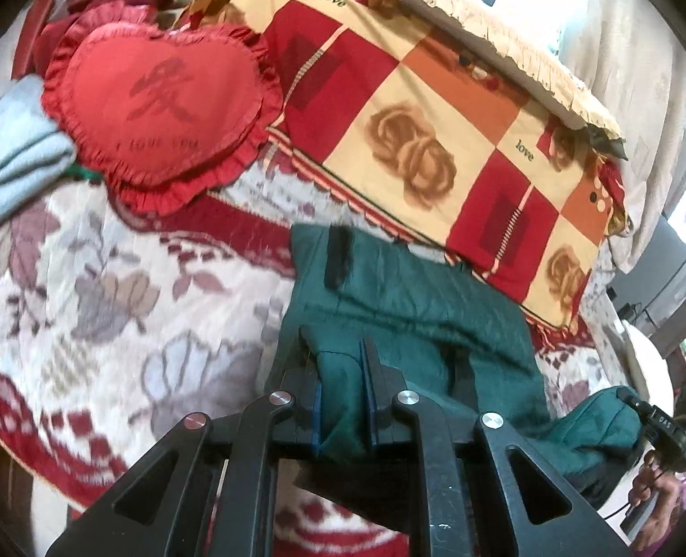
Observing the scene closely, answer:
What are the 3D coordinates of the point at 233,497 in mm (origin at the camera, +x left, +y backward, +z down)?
(23, -42, 46)

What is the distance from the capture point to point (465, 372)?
0.326 m

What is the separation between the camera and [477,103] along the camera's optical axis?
17.17 inches

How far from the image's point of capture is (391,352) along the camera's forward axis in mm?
310

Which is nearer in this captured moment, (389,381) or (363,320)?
(389,381)

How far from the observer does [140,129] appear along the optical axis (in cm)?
28.0

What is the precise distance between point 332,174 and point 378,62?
24.7 centimetres

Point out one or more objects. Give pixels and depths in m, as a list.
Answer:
- floral bedspread [119,300]: 0.256 m
- green quilted jacket [416,309]: 0.335 m
- checked quilt [434,134]: 0.467 m

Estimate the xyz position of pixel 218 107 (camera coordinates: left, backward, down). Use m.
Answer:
(0.202, -0.358, -0.281)

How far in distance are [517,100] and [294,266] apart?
0.585 meters

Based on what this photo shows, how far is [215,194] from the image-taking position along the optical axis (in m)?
0.440

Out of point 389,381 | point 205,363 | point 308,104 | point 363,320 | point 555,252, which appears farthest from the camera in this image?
point 555,252

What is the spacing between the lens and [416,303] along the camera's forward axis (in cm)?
34.0

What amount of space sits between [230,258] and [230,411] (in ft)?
0.755

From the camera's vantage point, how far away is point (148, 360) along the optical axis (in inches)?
8.78

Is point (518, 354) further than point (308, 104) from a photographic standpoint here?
No

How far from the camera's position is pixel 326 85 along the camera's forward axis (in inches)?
16.37

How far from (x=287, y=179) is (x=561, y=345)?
75.0 cm
